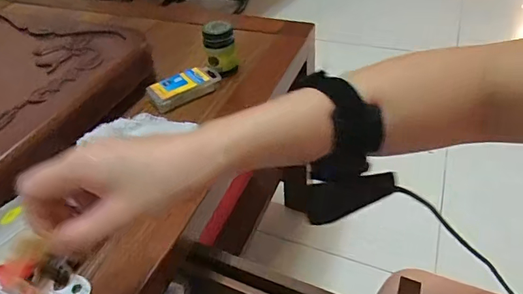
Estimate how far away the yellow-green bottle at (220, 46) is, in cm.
60.4
